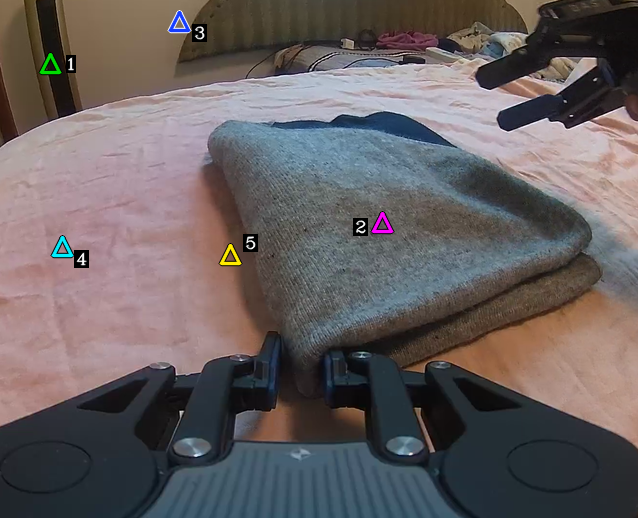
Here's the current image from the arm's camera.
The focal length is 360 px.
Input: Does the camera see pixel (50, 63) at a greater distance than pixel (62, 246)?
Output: Yes.
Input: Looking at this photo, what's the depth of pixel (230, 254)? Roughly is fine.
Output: 22 cm.
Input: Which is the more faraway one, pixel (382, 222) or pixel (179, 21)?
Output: Pixel (179, 21).
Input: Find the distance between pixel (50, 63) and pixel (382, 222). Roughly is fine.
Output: 121 cm.
